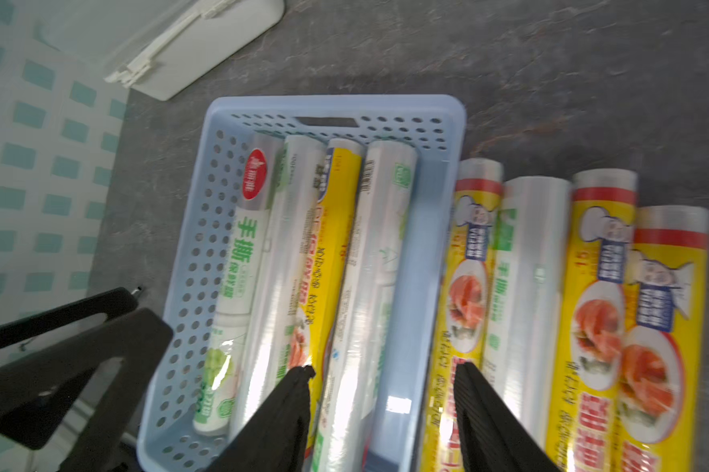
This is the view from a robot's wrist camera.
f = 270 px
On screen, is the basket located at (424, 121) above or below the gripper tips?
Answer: Above
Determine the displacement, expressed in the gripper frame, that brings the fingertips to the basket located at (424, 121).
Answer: 3.3 cm to the right, 6.7 cm up and 16.5 cm forward
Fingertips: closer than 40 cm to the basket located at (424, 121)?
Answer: Yes
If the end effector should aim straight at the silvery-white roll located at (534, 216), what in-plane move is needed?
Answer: 11.4 cm to the right and 0.9 cm up
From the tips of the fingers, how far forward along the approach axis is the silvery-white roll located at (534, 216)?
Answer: 12.4 cm
